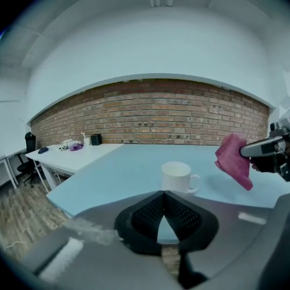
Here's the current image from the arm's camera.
Identify whichever of the mug at (177, 177) and the spot at (195, 172) lies farther from the camera.
The spot at (195, 172)
Compute the depth of the spot at (200, 129) in camera coordinates. (Unit: centimetres)
73.0 centimeters
What depth would a depth sensor at the camera report for the spot at (183, 81)? (Unit: centimetres)
66.3 centimeters
Could you estimate how far the spot at (224, 126) is from the camera? (Unit: centimetres)
65.9 centimeters
Can you tell me whether the spot at (210, 192) or the spot at (179, 117) is closer to the camera?
The spot at (210, 192)
How far into the scene is the spot at (201, 185), counting from the camera? (Unit: centimetres)
23.6 centimeters
Say how far the mug at (177, 177) is from the spot at (195, 172). (Unit: centimetres)
20.8 centimeters
How far would I have to move to get from the spot at (210, 192) to the spot at (179, 117) in a straight line? (Unit: centimetres)
71.2 centimeters
